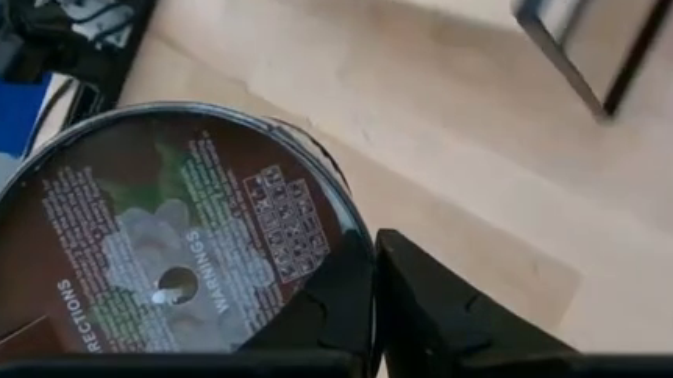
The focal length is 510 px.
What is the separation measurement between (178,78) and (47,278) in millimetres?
507

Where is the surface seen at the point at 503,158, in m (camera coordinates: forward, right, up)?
(0.366, 0.120, 0.022)

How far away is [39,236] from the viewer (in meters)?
0.11

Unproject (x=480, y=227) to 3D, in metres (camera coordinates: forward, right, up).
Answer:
(0.371, 0.104, -0.027)

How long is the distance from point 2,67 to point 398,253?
0.61m

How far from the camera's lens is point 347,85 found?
17.61 inches

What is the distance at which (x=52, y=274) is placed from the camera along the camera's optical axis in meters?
0.11

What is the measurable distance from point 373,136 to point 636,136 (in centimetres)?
19.0

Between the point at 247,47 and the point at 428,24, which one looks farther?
the point at 247,47

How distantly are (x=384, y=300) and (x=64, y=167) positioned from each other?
0.07m

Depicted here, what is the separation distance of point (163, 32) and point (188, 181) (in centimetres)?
56.7

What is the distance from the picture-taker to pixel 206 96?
1.810 feet

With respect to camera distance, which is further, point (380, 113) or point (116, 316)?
point (380, 113)

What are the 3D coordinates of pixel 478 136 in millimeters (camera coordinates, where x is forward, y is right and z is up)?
(377, 105, 39)

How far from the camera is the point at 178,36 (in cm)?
59.0

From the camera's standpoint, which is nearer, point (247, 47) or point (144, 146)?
point (144, 146)

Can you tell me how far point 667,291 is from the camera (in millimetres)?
306

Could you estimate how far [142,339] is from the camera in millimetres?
114

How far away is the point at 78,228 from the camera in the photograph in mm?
111

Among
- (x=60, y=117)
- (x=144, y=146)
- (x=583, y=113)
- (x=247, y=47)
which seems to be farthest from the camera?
(x=60, y=117)

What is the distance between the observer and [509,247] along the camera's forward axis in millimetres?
358

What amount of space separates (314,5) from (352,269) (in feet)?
1.44

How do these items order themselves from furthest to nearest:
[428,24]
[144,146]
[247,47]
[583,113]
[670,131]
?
[247,47], [428,24], [583,113], [670,131], [144,146]
